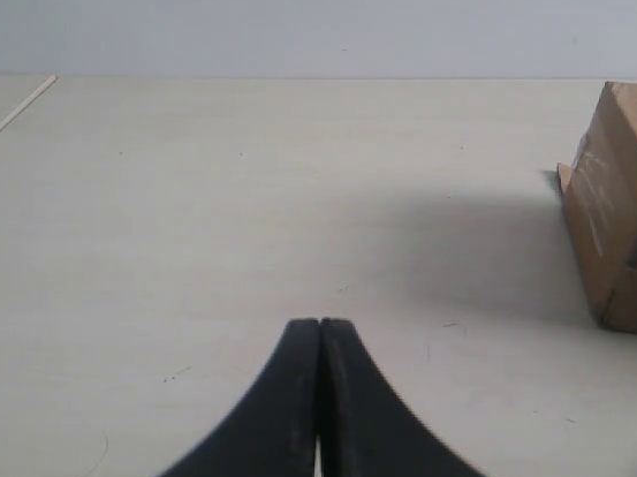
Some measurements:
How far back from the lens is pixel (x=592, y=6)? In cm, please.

approximately 58.8 centimeters

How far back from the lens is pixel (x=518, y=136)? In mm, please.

approximately 533 millimeters

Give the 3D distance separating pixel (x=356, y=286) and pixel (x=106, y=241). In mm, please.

approximately 189 millimeters

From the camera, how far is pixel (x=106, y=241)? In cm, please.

approximately 42.1 centimeters

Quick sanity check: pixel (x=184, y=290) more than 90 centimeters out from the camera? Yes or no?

no

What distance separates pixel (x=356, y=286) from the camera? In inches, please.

approximately 14.8 inches

